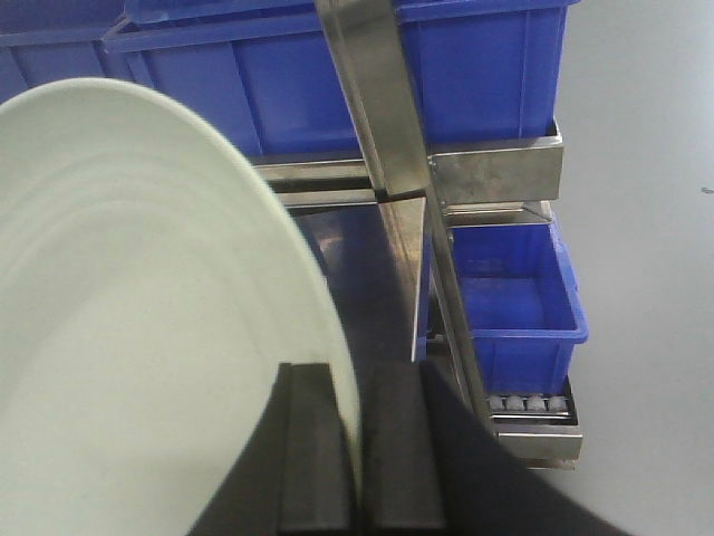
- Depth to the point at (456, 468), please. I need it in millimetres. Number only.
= 81
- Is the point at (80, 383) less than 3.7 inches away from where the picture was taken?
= no
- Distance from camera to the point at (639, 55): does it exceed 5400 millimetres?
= no
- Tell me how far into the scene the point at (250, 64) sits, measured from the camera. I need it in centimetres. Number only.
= 59.1
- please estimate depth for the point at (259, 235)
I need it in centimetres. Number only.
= 13.5
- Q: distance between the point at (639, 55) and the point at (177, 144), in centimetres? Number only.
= 264.6
